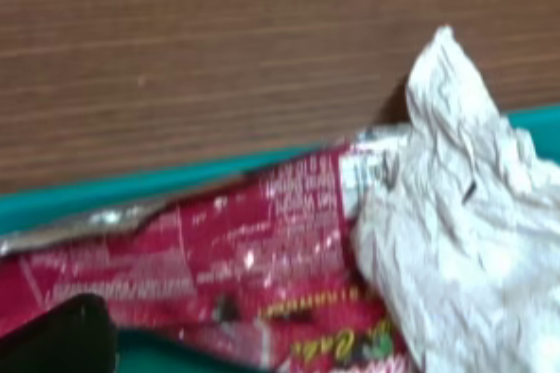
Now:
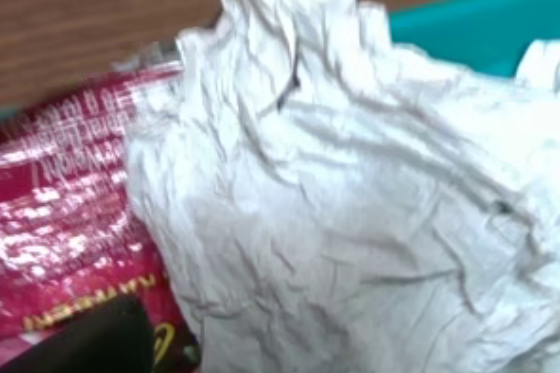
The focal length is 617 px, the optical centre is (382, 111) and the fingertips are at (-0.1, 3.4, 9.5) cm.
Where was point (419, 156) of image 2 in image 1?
out of view
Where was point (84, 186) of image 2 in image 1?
[299, 221]
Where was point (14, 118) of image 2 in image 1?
[264, 169]
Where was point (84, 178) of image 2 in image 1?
[299, 216]
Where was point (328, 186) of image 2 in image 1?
[500, 260]
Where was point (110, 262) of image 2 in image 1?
[310, 277]
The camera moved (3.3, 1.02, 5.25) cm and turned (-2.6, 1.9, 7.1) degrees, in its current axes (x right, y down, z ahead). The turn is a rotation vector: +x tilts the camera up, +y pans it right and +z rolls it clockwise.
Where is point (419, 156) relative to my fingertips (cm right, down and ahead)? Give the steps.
In image 1: out of view, so can't triangulate
Depth ≈ 11.4 cm
Right of the camera = (x - centre x) · depth / focal length = (419 - 382) · 11.4 / 617 = 0.7 cm
Down from the camera = (y - centre y) · depth / focal length = (156 - 111) · 11.4 / 617 = 0.8 cm
Offset = (right, down, depth) - fingertips = (0.7, 0.8, 11.4) - (-0.1, 3.4, 9.5) = (0.8, -2.6, 1.9) cm
Between the fingers? no
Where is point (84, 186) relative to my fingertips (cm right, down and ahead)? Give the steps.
In image 1: (299, 221)
Lens distortion: small
With the camera's turn undone = (299, 221) rotated by (2.6, -1.9, -7.1) degrees = (291, 203)
Disparity in x = 291 - 84 = 207 px
Pixels from centre = 291 - 382 = -91 px
Depth = (focal length · move right - pixels from centre · move ahead) / disparity = (617 · 3.3 - (-91) · 5.25) / 207 = (2036.1 - (-477.75)) / 207 = 2513.85 / 207 = 12.1 cm
Right of the camera = (x - centre x) · depth / focal length = (84 - 382) · 12.1 / 617 = -5.8 cm
Down from the camera = (y - centre y) · depth / focal length = (186 - 111) · 12.1 / 617 = 1.5 cm
Offset = (right, down, depth) - fingertips = (-5.8, 1.5, 12.1) - (-0.1, 3.4, 9.5) = (-5.7, -1.9, 2.6) cm
Between the fingers? no
